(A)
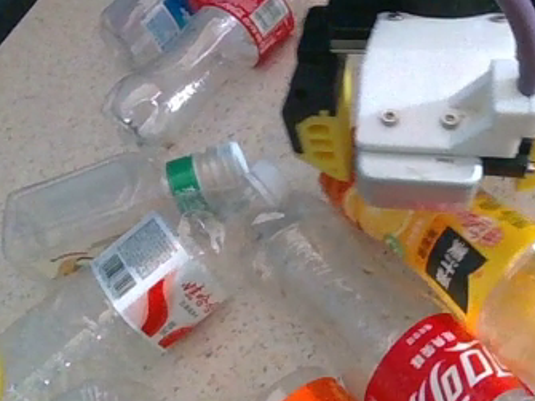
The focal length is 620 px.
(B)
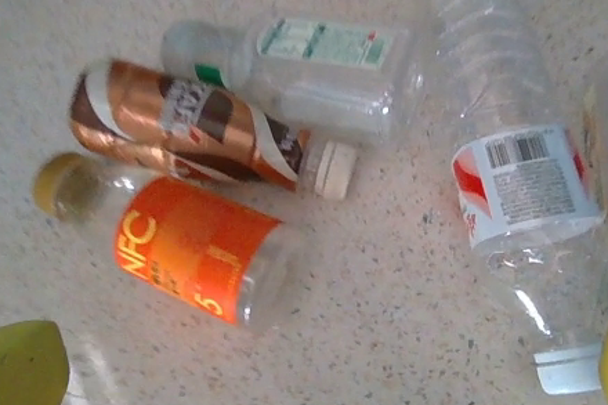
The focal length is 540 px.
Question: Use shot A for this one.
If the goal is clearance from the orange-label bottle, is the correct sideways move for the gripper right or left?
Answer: Left.

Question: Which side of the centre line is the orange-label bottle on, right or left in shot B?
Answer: Left.

